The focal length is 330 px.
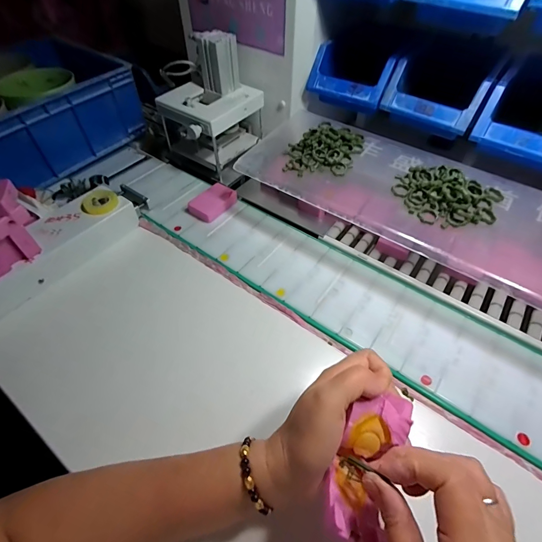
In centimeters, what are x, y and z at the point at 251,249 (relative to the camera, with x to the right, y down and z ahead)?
(-2.8, -3.1, 46.9)

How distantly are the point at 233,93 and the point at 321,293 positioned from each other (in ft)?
1.21

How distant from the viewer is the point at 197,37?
19.74 inches

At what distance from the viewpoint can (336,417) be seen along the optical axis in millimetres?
234

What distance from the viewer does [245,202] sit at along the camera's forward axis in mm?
536

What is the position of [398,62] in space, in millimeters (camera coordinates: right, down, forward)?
(175, -287, 448)

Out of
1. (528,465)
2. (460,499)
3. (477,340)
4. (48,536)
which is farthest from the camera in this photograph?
(477,340)

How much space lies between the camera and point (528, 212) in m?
0.38

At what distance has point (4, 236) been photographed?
37.0 cm

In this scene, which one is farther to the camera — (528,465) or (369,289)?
(369,289)

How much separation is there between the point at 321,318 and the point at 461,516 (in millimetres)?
241

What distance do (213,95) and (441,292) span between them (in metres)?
0.47

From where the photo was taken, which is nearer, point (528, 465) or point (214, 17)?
point (528, 465)

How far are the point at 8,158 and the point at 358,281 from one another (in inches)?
21.40

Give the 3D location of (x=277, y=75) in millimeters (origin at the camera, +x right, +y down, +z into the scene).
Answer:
(10, -317, 532)

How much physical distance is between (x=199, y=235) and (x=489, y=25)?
529 mm

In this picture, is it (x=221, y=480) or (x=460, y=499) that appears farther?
(x=221, y=480)

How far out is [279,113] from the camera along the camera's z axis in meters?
0.57

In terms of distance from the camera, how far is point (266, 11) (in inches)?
18.67

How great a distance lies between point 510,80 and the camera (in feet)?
1.34

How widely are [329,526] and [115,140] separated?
664mm

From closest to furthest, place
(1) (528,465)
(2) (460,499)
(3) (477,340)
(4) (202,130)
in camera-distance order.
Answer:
(2) (460,499)
(1) (528,465)
(3) (477,340)
(4) (202,130)

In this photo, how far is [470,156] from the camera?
622 millimetres
